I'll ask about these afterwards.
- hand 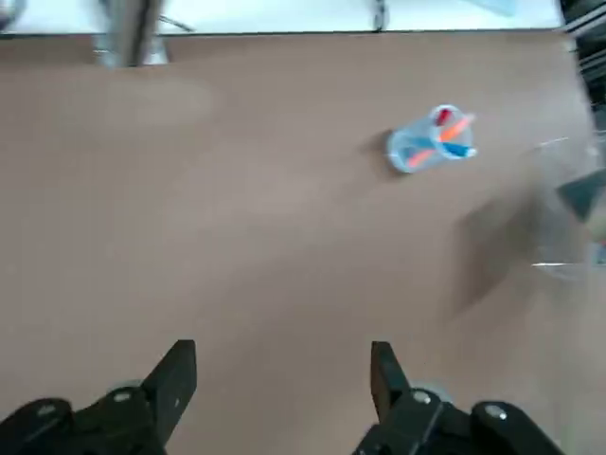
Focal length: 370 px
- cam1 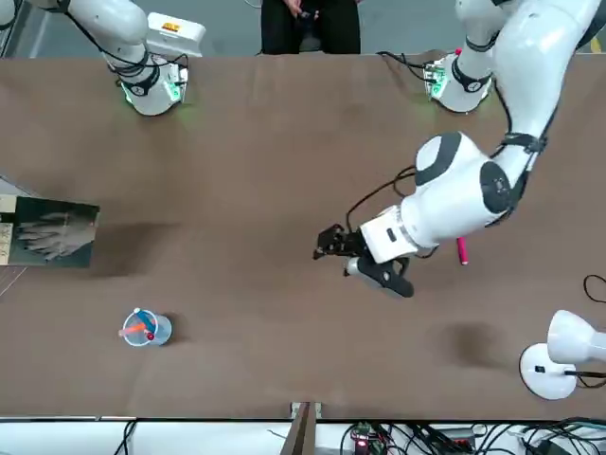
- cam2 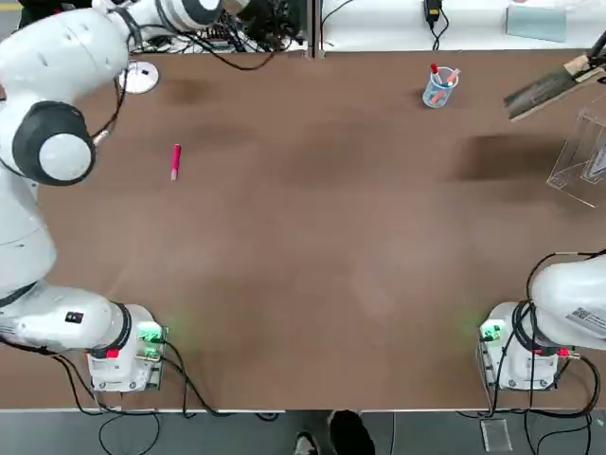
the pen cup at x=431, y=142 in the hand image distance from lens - 23.6 in
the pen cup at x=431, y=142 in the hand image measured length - 5.7 in
